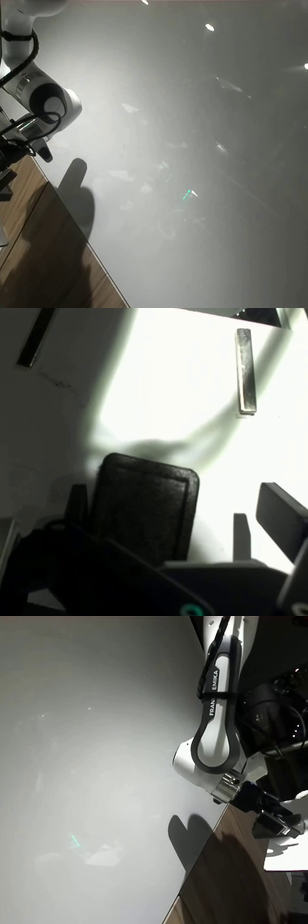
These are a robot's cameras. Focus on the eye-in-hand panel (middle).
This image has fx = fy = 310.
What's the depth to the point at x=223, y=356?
0.220 metres
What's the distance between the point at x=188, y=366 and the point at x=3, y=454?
0.134 metres
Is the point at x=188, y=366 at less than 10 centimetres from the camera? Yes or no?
No
